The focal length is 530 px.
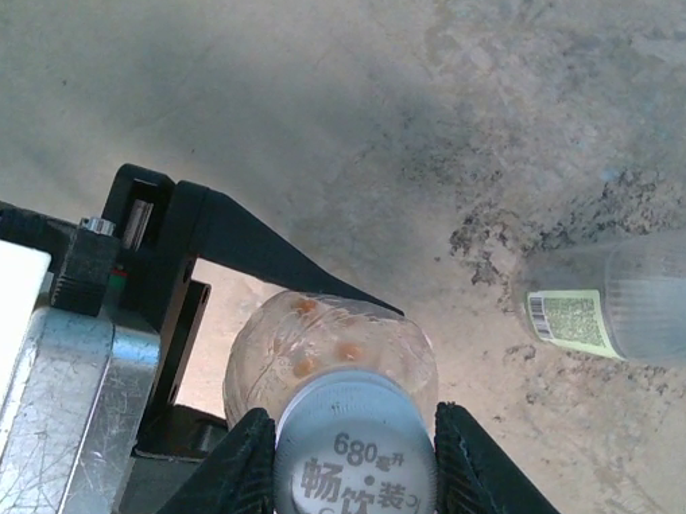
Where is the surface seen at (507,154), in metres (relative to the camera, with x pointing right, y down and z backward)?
(0.115, -0.072, -0.369)

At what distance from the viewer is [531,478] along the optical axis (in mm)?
354

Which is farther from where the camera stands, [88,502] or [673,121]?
[673,121]

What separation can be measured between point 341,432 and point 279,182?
277 mm

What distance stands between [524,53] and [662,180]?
0.14m

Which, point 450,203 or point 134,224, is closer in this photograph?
point 134,224

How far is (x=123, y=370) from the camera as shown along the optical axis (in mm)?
96

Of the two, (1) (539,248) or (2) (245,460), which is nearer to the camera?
(2) (245,460)

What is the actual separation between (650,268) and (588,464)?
19.8cm

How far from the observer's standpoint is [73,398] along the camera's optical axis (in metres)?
0.09

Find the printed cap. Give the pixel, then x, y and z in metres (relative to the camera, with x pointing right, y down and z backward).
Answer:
[355,471], at (0.002, 0.038, -0.092)

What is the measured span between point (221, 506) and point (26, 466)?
52mm

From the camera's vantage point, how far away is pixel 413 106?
36.6cm

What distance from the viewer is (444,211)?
36.2 centimetres

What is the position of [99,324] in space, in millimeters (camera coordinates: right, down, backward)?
(-45, 13, -98)

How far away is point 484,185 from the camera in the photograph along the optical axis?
0.37 metres

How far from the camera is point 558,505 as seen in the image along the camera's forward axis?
1.163 ft

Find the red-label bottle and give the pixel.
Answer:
[322,345]

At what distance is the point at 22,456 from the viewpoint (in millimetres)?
93
